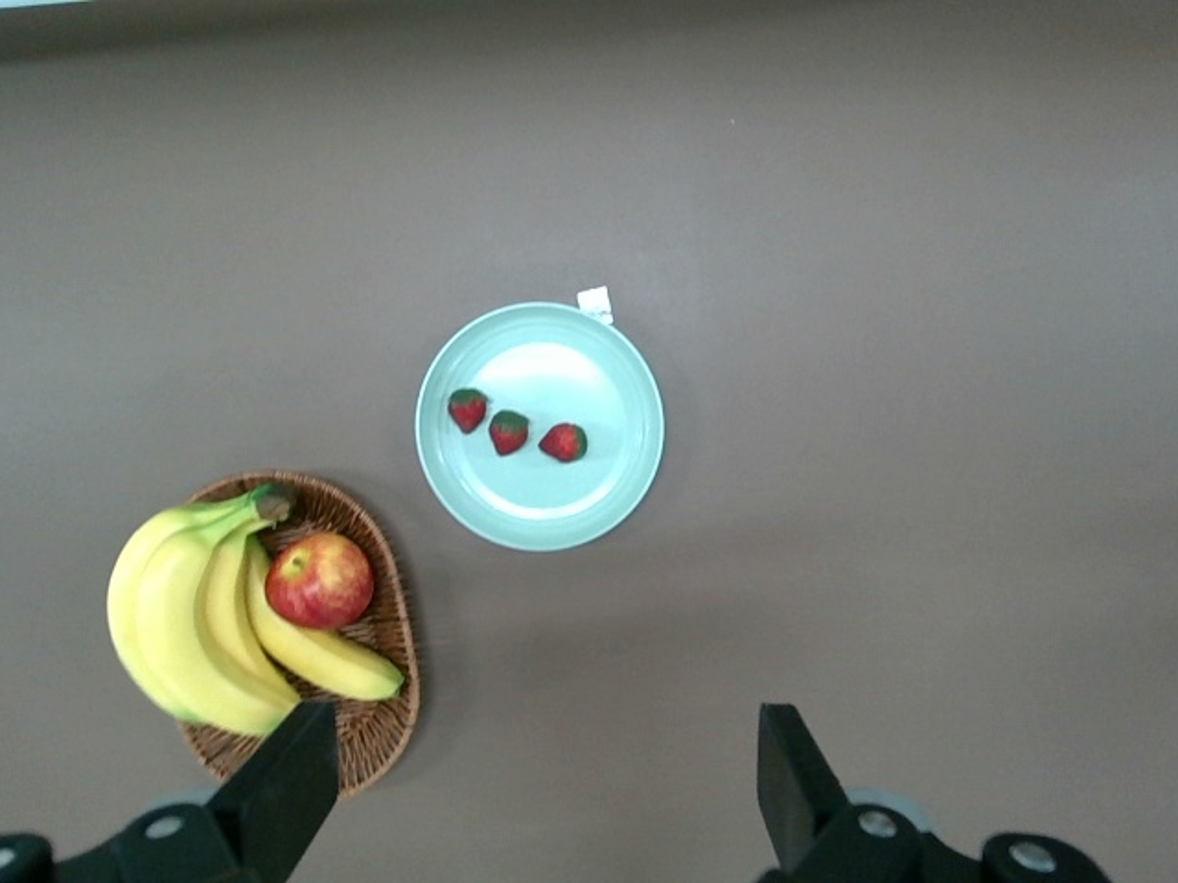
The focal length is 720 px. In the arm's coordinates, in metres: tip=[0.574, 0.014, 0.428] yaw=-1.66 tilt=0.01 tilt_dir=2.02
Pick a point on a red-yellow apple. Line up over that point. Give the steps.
Red-yellow apple: at (321, 578)
Where the gripper would land: (587, 477)
Error right in the image ~ -0.199 m
Error up in the image ~ -0.064 m
Image right, in the arm's axes = (cos(yaw), sin(yaw)) = (cos(-1.66), sin(-1.66)) = (-0.089, -0.996)
Image up, in the arm's axes = (-sin(yaw), cos(yaw)) = (0.996, -0.089)
Move = error right * image right + error up * image up = -0.199 * (-0.089, -0.996) + (-0.064) * (0.996, -0.089) = (-0.046, 0.204) m
New position = tip + move = (0.574, 0.014) + (-0.046, 0.204) = (0.528, 0.218) m
Length of the move = sqrt((-0.046)**2 + 0.204**2) = 0.209 m
Lined up before moving (within 0.02 m)? 0.209 >= 0.02, so no
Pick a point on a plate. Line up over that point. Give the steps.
Plate: at (549, 363)
Where the gripper would land: (587, 477)
Error right in the image ~ -0.029 m
Error up in the image ~ 0.094 m
Image right, in the arm's axes = (cos(yaw), sin(yaw)) = (cos(-1.66), sin(-1.66)) = (-0.089, -0.996)
Image up, in the arm's axes = (-sin(yaw), cos(yaw)) = (0.996, -0.089)
Move = error right * image right + error up * image up = -0.029 * (-0.089, -0.996) + 0.094 * (0.996, -0.089) = (0.096, 0.021) m
New position = tip + move = (0.574, 0.014) + (0.096, 0.021) = (0.670, 0.035) m
Length of the move = sqrt(0.096**2 + 0.021**2) = 0.098 m
Lined up before moving (within 0.02 m)? 0.098 >= 0.02, so no
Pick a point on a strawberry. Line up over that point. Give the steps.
Strawberry: at (565, 442)
Where the gripper would land: (587, 477)
Error right in the image ~ -0.016 m
Error up in the image ~ 0.031 m
Image right, in the arm's axes = (cos(yaw), sin(yaw)) = (cos(-1.66), sin(-1.66)) = (-0.089, -0.996)
Image up, in the arm's axes = (-sin(yaw), cos(yaw)) = (0.996, -0.089)
Move = error right * image right + error up * image up = -0.016 * (-0.089, -0.996) + 0.031 * (0.996, -0.089) = (0.032, 0.013) m
New position = tip + move = (0.574, 0.014) + (0.032, 0.013) = (0.606, 0.027) m
Length of the move = sqrt(0.032**2 + 0.013**2) = 0.035 m
Lined up before moving (within 0.02 m)? 0.035 >= 0.02, so no
